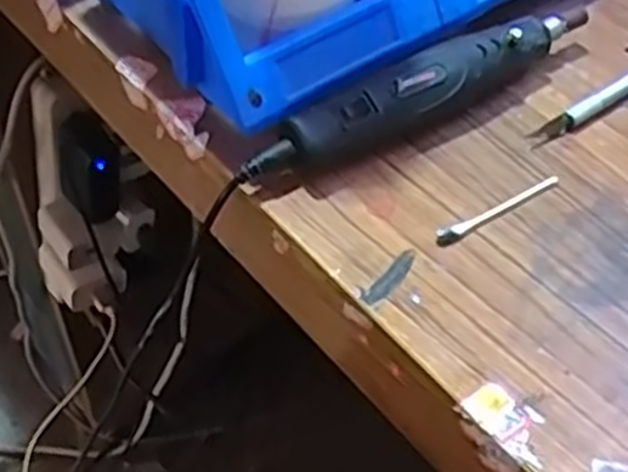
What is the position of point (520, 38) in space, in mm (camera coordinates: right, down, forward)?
(88, -84, 381)

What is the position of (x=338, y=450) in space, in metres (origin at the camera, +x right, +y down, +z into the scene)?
(0.028, 0.251, 1.041)

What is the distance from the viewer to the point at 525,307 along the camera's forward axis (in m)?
0.329

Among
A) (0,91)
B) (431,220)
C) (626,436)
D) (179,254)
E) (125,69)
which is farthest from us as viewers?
(179,254)

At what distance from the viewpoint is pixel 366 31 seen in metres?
0.371

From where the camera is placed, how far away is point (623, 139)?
0.387 meters

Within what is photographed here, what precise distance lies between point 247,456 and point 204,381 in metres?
0.106

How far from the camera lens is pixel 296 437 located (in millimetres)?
1055

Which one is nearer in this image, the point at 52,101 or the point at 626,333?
the point at 626,333

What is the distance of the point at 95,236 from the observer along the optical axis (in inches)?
25.68

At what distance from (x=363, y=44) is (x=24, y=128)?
35.4 centimetres

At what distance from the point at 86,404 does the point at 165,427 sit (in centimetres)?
10.2

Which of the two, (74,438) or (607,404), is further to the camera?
(74,438)

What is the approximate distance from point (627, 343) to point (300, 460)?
2.531 feet

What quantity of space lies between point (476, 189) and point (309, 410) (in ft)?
2.411

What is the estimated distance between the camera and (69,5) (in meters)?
0.425

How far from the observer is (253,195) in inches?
14.03

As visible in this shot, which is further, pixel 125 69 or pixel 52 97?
pixel 52 97

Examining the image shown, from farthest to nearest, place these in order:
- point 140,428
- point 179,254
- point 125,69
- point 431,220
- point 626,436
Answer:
point 140,428
point 179,254
point 125,69
point 431,220
point 626,436

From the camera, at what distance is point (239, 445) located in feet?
3.494

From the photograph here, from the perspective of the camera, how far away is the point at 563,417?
30.2 cm

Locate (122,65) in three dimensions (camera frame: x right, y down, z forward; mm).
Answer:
(-87, -78, 399)

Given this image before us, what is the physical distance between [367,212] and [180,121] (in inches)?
3.64
